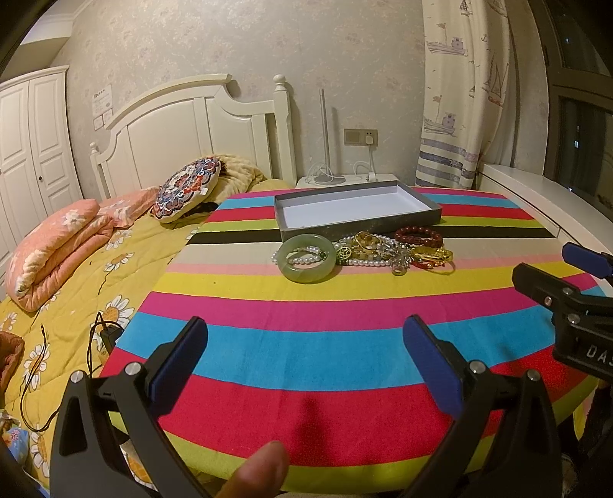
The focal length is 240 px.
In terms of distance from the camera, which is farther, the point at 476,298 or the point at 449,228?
the point at 449,228

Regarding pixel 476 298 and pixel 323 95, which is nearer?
pixel 476 298

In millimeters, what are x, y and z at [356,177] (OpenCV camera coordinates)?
(257, -381, 1142)

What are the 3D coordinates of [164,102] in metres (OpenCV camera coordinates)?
(-0.813, -0.859, 0.976)

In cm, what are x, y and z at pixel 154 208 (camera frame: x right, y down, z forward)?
(-67.3, -19.6, 88.7)

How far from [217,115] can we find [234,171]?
36.0 centimetres

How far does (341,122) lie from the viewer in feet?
3.477

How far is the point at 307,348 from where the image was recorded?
0.702 ft

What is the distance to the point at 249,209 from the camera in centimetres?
51.6

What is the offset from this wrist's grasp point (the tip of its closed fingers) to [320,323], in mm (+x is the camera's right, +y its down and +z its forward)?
(15, 40, 107)

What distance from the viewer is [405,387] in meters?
0.165

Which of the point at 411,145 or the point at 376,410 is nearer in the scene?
the point at 376,410

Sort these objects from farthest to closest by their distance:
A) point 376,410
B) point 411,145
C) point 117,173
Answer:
point 117,173, point 411,145, point 376,410

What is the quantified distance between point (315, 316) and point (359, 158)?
3.619ft

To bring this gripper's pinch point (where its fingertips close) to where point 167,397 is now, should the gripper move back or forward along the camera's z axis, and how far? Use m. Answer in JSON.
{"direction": "back", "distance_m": 0.067}

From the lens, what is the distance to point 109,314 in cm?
44.8

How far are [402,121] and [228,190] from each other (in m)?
0.935

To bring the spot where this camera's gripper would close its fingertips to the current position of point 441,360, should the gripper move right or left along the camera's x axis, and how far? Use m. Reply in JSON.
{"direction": "right", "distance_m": 0.051}

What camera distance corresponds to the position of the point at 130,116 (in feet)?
3.294

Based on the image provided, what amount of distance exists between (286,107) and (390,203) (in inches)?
32.63

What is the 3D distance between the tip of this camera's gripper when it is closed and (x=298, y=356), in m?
0.099

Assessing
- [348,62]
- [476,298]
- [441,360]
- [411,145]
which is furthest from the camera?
[411,145]

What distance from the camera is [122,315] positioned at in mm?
450

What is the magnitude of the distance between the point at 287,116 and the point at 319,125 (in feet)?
0.564

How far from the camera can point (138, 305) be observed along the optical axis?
48.5 cm

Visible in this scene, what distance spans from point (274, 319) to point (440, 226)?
335 millimetres

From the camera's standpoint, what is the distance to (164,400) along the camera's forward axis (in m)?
0.061
